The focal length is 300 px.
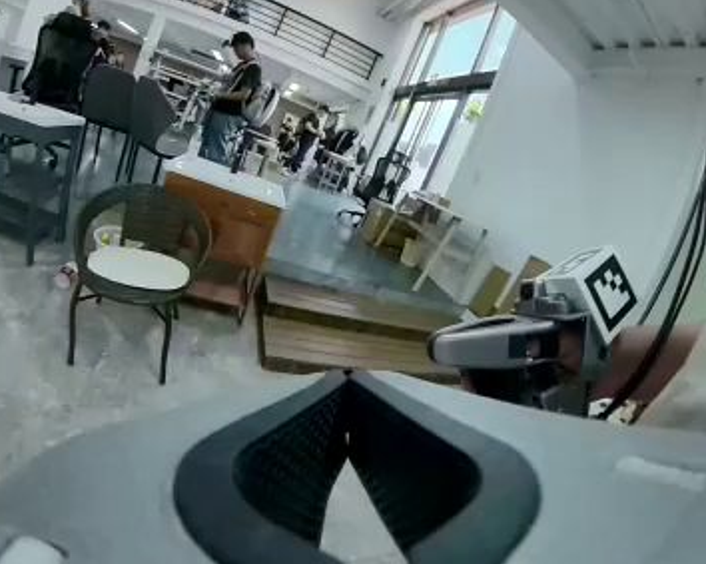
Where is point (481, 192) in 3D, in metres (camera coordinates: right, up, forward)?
(1.390, 0.930, 2.979)

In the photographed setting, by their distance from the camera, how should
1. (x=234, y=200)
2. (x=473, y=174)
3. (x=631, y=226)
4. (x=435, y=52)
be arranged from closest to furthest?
(x=234, y=200)
(x=631, y=226)
(x=473, y=174)
(x=435, y=52)

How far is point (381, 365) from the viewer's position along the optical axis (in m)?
1.802

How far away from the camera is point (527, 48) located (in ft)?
8.044

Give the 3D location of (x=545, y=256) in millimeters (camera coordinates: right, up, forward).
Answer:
(1586, 167, 2245)

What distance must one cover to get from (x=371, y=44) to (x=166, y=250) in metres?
7.422

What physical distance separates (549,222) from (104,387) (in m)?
3.028

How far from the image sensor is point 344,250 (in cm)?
283.4

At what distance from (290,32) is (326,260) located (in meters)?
6.396

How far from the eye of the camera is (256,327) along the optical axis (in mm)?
1755

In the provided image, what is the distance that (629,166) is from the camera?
163.1cm

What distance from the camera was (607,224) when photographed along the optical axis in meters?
1.796

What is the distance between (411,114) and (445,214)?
3.174 metres

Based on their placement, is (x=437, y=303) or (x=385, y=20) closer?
(x=437, y=303)

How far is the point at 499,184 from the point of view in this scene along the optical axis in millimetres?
2763

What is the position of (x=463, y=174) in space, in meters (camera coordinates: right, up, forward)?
(1.310, 1.233, 3.248)

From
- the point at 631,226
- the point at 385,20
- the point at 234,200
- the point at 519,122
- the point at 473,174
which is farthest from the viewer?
the point at 385,20

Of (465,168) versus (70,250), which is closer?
(70,250)

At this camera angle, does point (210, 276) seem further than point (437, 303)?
No

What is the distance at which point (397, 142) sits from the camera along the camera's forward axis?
529.8 centimetres

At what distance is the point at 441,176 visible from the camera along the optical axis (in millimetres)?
4078

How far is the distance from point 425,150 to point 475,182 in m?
1.829

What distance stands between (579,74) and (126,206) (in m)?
3.437
